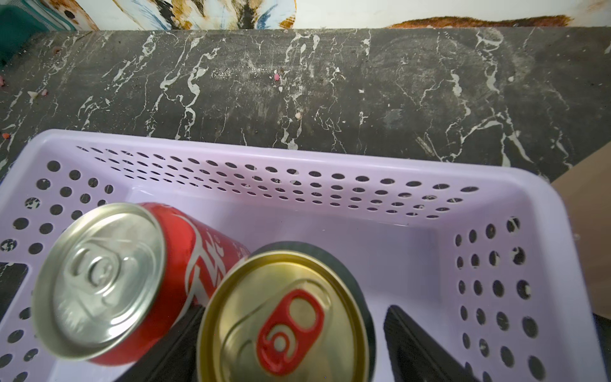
(1) Find the distance between the spot at column 308, row 167 and the spot at column 445, row 342. Answer in inches.
Solution: ~5.9 inches
(2) From where this photo was taken, how far away is the spot at column 198, row 212? Answer in inches.
Solution: ~8.6 inches
(3) how far away is the spot at column 262, row 116 from the camera in this shot
Answer in inches.
Solution: ~10.1 inches
